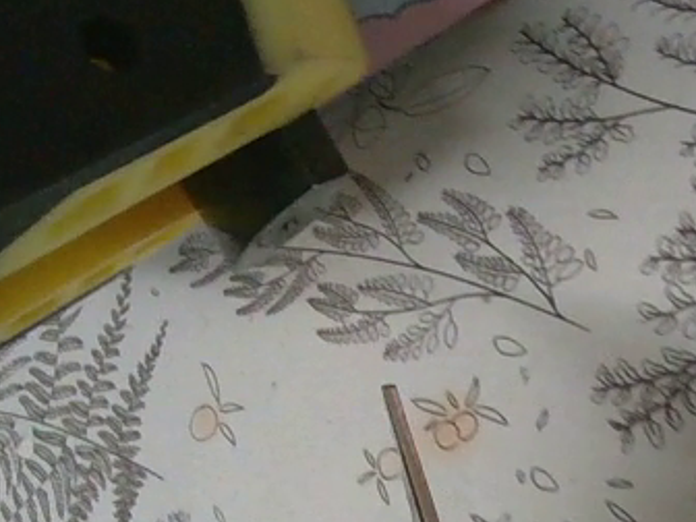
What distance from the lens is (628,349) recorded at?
0.122m

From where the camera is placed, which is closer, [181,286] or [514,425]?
[514,425]

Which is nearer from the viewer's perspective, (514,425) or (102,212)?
(102,212)

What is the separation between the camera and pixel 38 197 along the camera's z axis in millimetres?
75

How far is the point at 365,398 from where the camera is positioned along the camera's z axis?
0.503 ft

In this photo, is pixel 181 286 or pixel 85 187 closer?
pixel 85 187

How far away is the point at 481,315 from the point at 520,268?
11mm

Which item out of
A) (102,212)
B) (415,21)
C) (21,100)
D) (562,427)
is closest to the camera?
(21,100)

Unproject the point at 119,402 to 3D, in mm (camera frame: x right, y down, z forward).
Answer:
(-55, 34, 201)

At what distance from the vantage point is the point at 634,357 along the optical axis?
0.397 ft

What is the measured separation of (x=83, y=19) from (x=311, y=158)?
4.1 centimetres

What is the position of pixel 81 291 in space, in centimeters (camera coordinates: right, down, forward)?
(-4.3, 0.5, 13.8)

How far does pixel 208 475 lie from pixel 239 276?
0.145 feet

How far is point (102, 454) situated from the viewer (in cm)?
19.9

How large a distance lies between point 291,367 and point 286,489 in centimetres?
2.5

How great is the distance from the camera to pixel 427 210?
15.8cm

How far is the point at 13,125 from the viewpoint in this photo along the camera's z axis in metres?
0.074

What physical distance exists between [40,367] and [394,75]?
0.416 ft

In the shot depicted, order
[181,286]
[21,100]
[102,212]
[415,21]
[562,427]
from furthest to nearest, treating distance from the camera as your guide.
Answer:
[181,286] → [415,21] → [562,427] → [102,212] → [21,100]

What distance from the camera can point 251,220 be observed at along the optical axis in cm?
12.4

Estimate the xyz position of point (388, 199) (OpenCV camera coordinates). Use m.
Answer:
(0.008, -0.012, 0.165)

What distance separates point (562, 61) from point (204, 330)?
0.324 feet

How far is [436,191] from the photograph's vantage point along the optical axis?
0.158m
